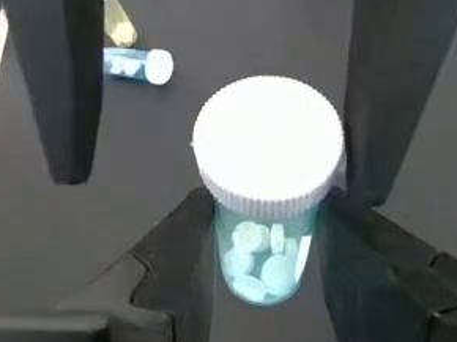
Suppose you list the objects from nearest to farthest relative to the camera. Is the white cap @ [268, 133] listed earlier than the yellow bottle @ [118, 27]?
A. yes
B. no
A
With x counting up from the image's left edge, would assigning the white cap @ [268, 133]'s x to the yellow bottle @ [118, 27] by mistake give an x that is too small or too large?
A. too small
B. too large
B
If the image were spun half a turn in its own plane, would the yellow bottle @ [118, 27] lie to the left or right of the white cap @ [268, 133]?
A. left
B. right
B
